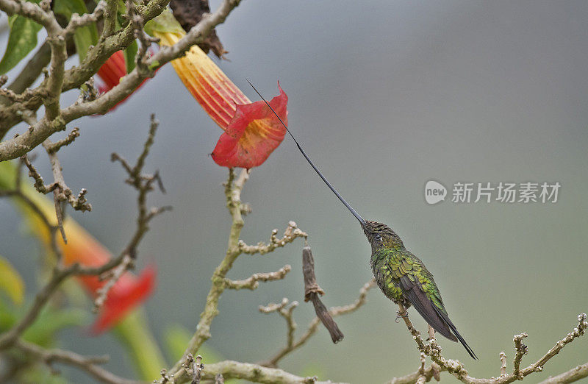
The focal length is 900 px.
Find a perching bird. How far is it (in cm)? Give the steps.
Pixel: (398, 266)
Endpoints: (245, 79), (472, 357)
Size in the image = √((472 - 245)² + (357 - 79)²) = 359 px
Actual size ≈ 17.6 cm
Depth = focal length · actual size / size in the image = 900 · 17.6 / 359 = 44.1 cm
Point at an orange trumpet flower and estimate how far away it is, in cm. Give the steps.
Pixel: (88, 257)
Endpoints: (0, 165), (134, 307)
Size in the image = √((134 - 0)² + (307 - 165)²) = 195 px
Actual size ≈ 17.2 cm
Depth = focal length · actual size / size in the image = 900 · 17.2 / 195 = 79.4 cm
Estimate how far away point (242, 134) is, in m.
0.475
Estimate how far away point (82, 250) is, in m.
0.807
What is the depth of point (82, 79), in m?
0.421
